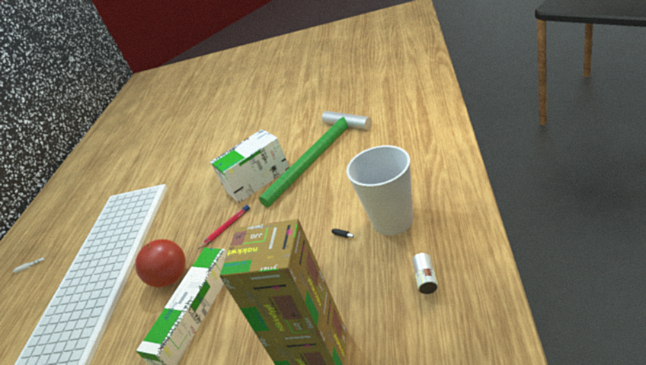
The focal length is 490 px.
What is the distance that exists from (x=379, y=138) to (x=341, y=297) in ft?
1.241

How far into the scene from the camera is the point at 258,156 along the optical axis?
0.903m

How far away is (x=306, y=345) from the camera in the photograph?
21.43 inches

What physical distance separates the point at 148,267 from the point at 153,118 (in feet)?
2.250

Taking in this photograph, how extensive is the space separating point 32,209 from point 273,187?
63.1 cm

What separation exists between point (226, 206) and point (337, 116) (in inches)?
11.48

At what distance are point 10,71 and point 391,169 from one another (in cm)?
98.7

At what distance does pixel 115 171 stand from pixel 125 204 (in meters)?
0.198

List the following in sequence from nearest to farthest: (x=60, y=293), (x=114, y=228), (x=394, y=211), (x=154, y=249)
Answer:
(x=394, y=211), (x=154, y=249), (x=60, y=293), (x=114, y=228)

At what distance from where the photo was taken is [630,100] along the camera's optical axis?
74.40 inches

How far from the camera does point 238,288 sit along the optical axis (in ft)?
1.612

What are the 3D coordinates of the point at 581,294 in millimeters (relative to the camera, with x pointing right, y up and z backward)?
(698, -303, -1326)

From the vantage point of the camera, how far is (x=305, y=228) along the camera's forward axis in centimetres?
80.9

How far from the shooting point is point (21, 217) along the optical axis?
1.115 m

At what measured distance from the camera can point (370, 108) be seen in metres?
1.049

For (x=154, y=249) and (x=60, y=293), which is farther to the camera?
(x=60, y=293)

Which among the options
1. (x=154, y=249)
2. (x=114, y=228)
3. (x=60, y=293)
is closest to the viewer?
(x=154, y=249)

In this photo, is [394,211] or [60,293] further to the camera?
[60,293]

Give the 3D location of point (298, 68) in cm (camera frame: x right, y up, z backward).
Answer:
(-6.6, 30.5, -131.5)

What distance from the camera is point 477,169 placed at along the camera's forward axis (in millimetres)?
802

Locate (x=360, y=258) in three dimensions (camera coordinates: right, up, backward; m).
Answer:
(0.056, -0.113, -0.723)

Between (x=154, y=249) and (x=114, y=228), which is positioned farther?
(x=114, y=228)

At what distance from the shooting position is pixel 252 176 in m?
0.911
